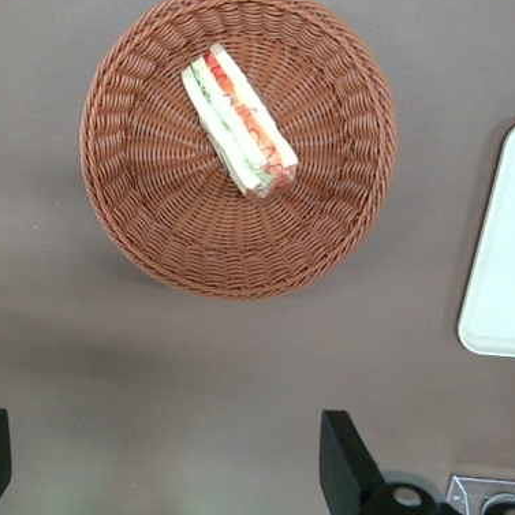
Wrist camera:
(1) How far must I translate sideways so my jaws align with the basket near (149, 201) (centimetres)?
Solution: 4.7 left
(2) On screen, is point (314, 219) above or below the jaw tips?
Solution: above
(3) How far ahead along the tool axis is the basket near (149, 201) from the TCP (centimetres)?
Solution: 39.9
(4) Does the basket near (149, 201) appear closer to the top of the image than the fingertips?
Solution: yes
